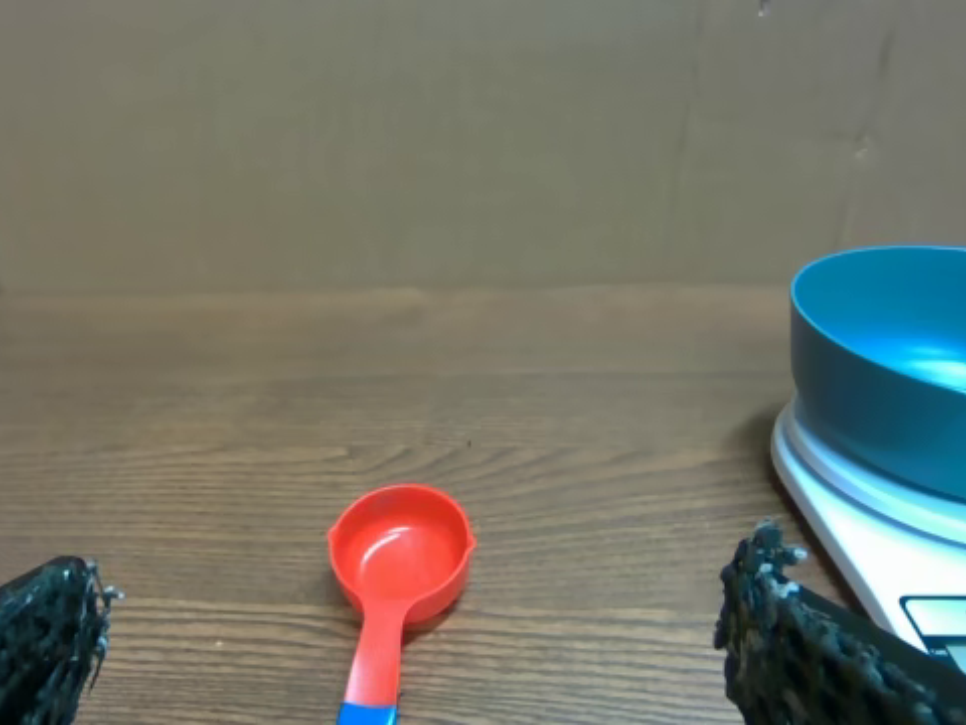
Is the separation between the white scale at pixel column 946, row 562 and the tool tip below 12cm? True or false? Answer: False.
teleop check: sideways distance from claw to the scoop at pixel column 401, row 540? Answer: Left: 0.8cm.
How far must the end effector move forward until its tips are level with the scoop at pixel column 401, row 540? Answer: 17.5cm.
Check: the blue bowl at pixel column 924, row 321 lies to the left of the end effector? True or false? Answer: False.
How much more forward travel do the fingers need to be level with the blue bowl? Answer: 27.0cm.
